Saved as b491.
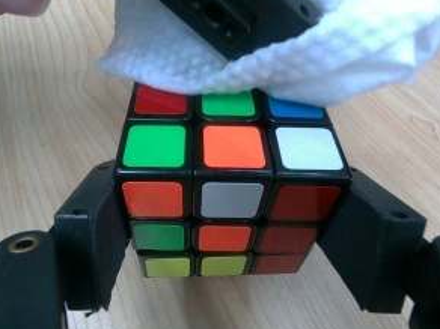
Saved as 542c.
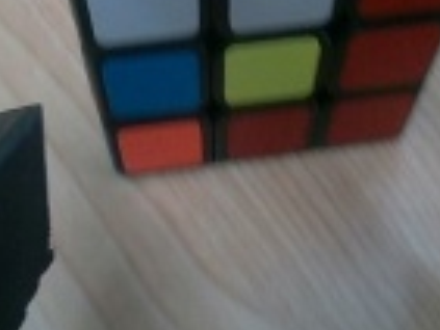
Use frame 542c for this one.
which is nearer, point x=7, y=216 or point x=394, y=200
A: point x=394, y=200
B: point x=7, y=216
B: point x=7, y=216

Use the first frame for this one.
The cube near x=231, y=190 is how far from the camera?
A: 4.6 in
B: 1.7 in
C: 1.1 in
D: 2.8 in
D: 2.8 in

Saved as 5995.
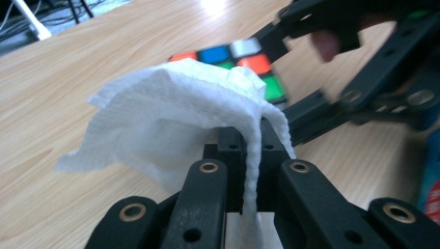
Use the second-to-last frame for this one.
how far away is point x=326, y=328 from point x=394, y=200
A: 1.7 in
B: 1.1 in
B: 1.1 in

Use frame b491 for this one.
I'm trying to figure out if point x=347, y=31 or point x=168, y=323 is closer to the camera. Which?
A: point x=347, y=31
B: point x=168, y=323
A: point x=347, y=31

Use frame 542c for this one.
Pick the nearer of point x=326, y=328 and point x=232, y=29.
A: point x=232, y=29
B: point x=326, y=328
A: point x=232, y=29

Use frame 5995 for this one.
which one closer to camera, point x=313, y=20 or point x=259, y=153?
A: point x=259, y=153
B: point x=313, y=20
A: point x=259, y=153

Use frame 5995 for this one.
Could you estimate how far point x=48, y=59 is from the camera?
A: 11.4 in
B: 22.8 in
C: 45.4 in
A: 11.4 in

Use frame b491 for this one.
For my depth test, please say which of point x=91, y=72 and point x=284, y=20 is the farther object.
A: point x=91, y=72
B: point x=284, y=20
A: point x=91, y=72

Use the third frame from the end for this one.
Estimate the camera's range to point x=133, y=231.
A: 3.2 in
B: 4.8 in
A: 3.2 in

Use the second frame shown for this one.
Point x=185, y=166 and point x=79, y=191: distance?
0.8 in

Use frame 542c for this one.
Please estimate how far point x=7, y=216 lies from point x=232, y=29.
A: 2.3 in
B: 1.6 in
B: 1.6 in

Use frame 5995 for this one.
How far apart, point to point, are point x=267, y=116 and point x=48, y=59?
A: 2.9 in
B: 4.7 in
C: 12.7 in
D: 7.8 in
C: 12.7 in

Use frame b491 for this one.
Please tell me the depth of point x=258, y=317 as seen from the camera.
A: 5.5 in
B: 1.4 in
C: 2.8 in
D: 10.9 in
A: 5.5 in

